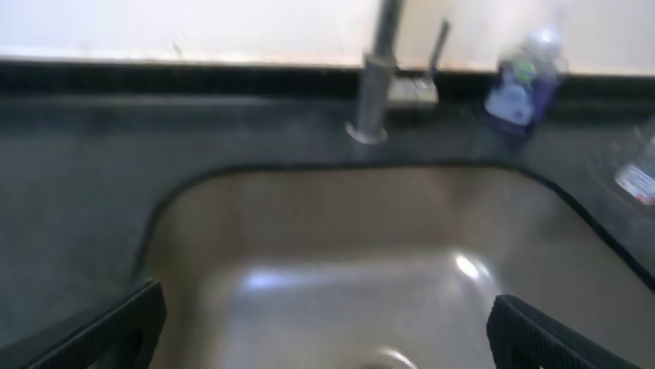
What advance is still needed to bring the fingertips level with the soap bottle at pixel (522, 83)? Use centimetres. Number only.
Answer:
35.4
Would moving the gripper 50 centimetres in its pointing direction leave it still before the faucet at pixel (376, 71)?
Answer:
Nope.
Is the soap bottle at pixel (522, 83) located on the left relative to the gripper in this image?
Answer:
Nope.
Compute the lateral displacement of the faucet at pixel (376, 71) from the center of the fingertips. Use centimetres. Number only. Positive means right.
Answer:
4.6
